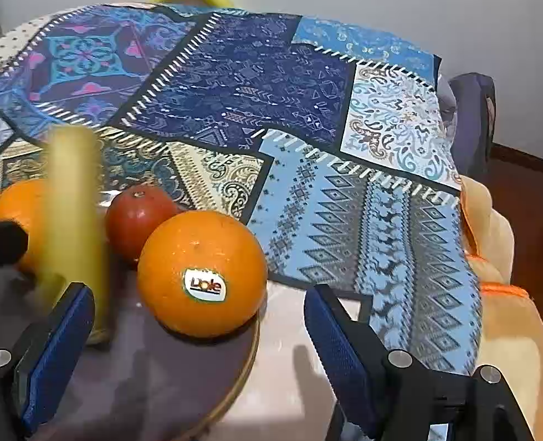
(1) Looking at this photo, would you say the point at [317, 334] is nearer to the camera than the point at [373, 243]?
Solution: yes
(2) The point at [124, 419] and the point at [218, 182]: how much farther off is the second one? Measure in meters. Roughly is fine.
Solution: 0.13 meters
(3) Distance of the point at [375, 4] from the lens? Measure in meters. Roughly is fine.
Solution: 0.98 meters
